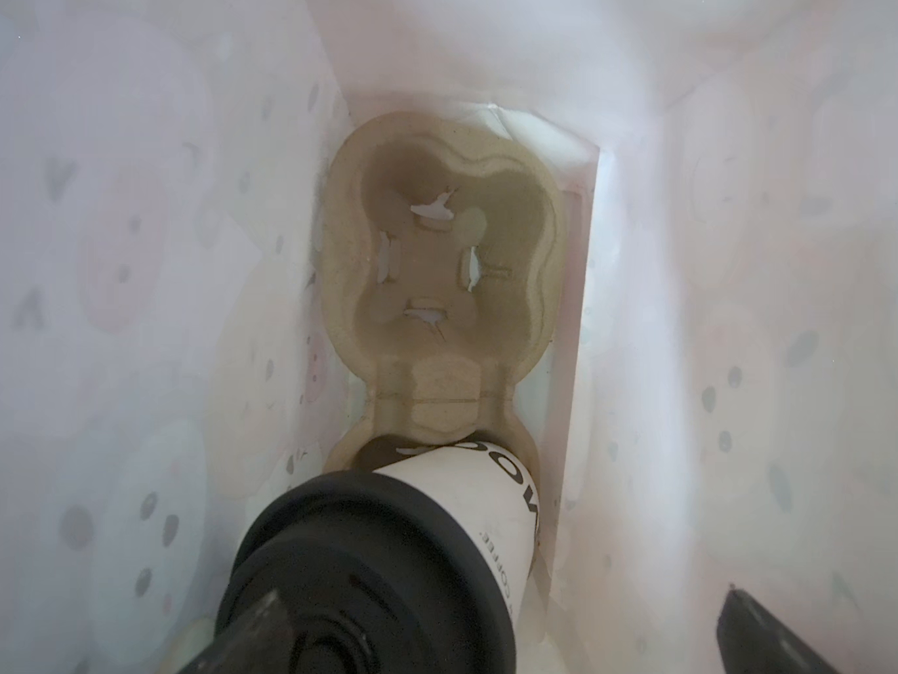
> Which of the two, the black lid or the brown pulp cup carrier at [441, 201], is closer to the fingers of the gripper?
The black lid.
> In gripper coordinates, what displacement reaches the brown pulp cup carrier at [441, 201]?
Left by 2.6 cm, up by 5.9 cm, forward by 15.2 cm.
